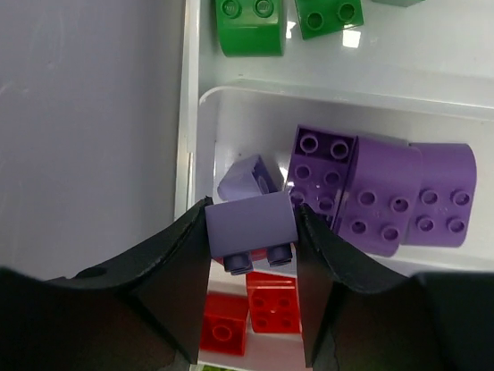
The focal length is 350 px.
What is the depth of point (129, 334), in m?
0.06
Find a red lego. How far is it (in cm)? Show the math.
Position in the image: (222, 335)
Endpoints: (221, 352), (229, 295)
Size in the image = √((229 − 221)² + (352 − 295)²) = 58 px
Actual size ≈ 3.7 cm
Depth = focal length × actual size ÷ size in the image = 350 × 3.7 ÷ 58 = 22.3 cm
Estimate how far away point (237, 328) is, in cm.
23.0
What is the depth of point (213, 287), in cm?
24.6
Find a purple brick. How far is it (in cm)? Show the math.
Position in the image: (441, 215)
Endpoints: (437, 245), (445, 144)
Size in the image = √((445 − 437)² + (245 − 144)²) = 101 px
Actual size ≈ 5.6 cm
Depth = focal length × actual size ÷ size in the image = 350 × 5.6 ÷ 101 = 19.4 cm
